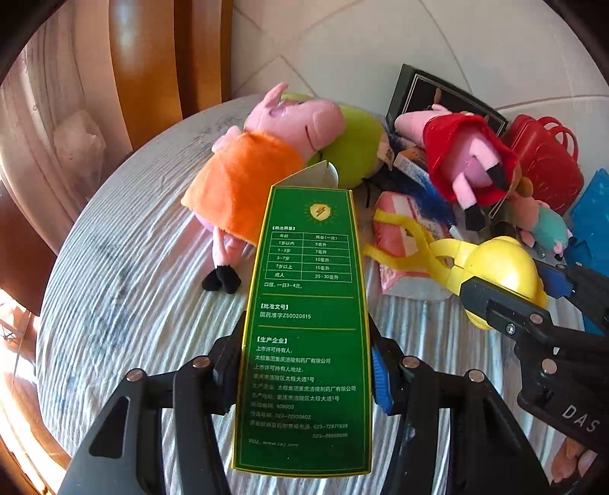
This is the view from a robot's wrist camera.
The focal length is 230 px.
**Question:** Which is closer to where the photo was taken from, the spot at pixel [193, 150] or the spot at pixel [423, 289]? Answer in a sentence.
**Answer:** From the camera's viewpoint, the closer of the spot at pixel [193, 150] and the spot at pixel [423, 289] is the spot at pixel [423, 289].

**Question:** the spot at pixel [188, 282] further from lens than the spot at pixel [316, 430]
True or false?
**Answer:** True

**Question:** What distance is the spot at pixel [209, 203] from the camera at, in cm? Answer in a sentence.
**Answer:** Along the camera's viewing axis, the spot at pixel [209, 203] is 21.8cm out.

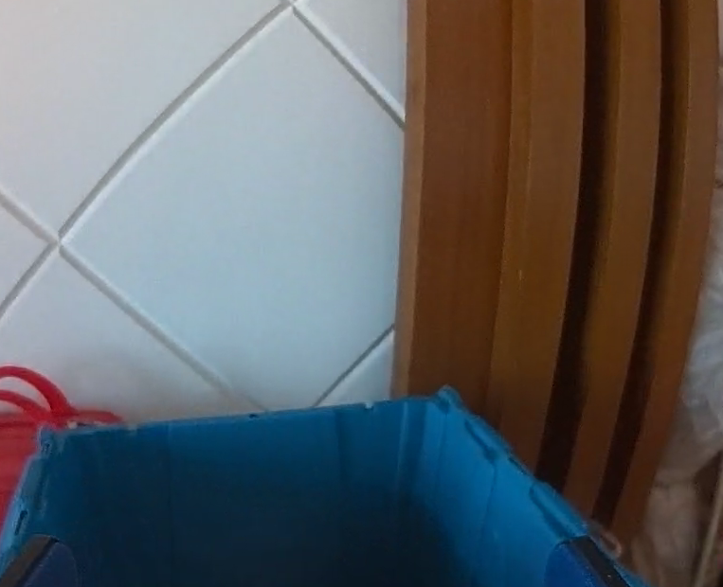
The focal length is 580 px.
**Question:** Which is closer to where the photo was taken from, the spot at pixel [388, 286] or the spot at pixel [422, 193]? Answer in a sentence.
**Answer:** From the camera's viewpoint, the closer of the spot at pixel [388, 286] and the spot at pixel [422, 193] is the spot at pixel [422, 193].

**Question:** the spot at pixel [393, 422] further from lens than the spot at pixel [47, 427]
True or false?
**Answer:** True

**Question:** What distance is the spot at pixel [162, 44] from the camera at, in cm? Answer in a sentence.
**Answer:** Along the camera's viewing axis, the spot at pixel [162, 44] is 61.9cm out.

